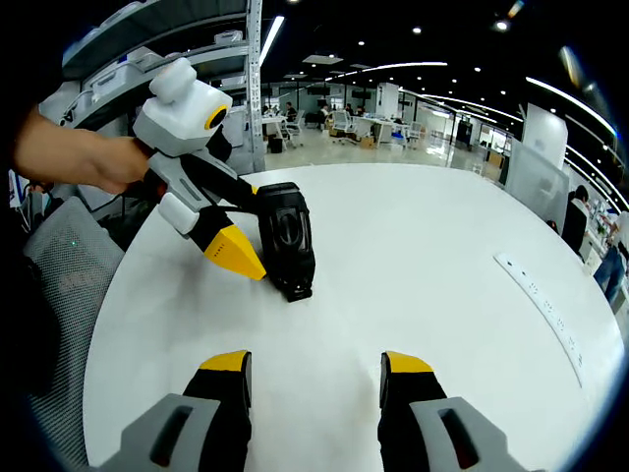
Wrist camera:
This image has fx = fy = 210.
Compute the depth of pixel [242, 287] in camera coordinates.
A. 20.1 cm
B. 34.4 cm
A.
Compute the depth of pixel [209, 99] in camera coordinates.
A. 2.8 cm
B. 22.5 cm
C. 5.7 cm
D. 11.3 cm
D.
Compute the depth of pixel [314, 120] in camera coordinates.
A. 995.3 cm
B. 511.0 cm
B.
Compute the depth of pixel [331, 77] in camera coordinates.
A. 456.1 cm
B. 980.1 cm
A.
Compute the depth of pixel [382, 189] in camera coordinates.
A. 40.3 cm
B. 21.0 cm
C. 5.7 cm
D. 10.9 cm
A.
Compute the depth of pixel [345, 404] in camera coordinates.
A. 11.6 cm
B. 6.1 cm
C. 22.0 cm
A.
